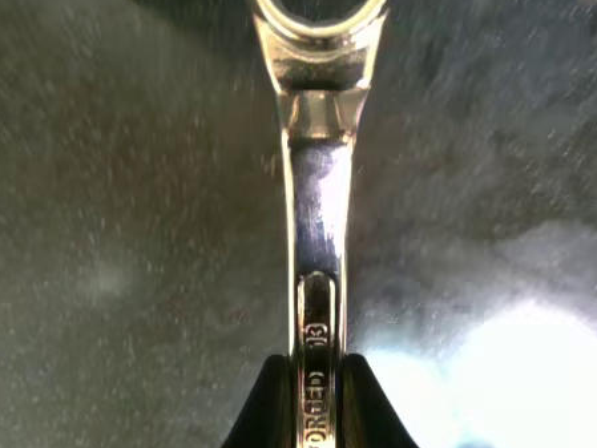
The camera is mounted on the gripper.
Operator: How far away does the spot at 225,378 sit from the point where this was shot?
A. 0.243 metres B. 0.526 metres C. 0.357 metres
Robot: A. 0.243 metres
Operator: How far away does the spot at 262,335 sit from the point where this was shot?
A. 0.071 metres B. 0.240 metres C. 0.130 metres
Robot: B. 0.240 metres
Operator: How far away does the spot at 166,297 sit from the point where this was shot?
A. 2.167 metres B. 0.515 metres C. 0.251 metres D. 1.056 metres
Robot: C. 0.251 metres
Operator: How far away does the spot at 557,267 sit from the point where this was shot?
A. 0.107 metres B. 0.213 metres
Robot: B. 0.213 metres
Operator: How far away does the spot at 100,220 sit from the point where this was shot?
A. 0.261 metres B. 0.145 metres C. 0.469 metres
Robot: A. 0.261 metres
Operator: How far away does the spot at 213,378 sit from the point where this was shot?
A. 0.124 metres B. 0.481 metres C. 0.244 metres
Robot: C. 0.244 metres
